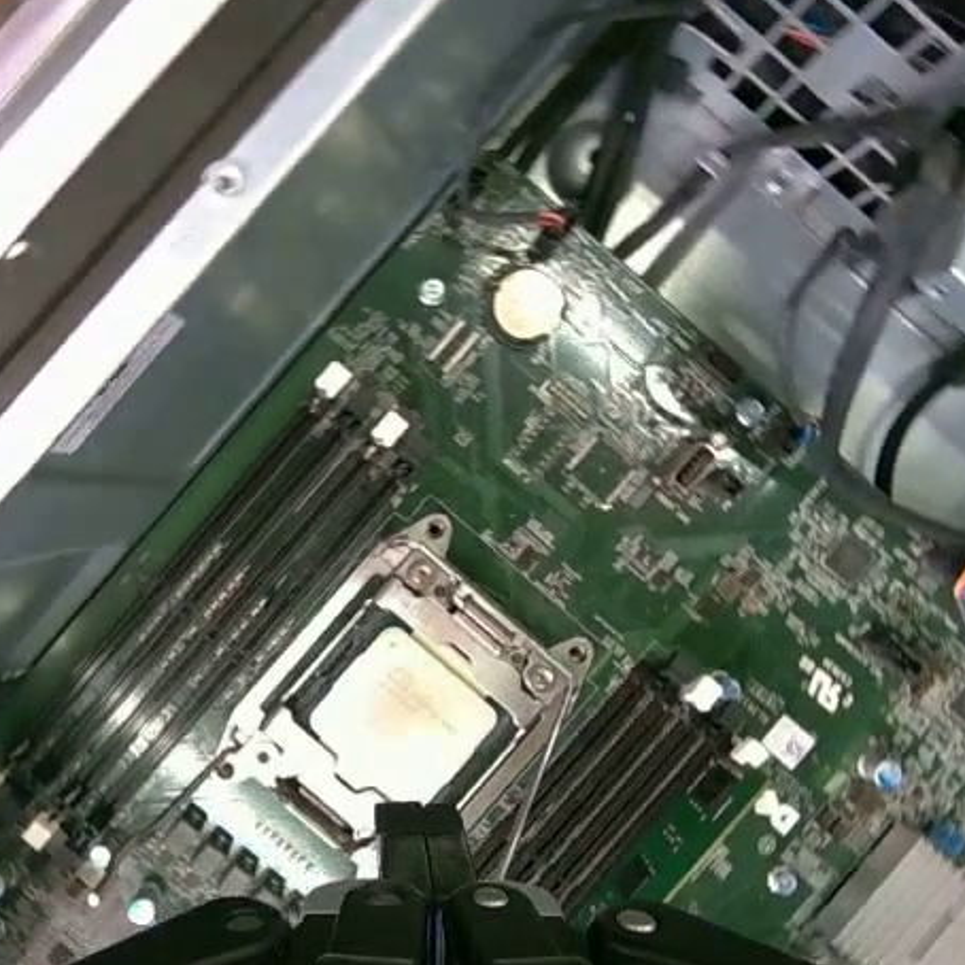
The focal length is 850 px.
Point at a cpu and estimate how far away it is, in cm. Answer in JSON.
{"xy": [404, 710], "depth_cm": 24.0}
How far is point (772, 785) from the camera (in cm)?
25.2
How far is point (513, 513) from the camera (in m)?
0.249
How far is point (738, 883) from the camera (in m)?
0.251
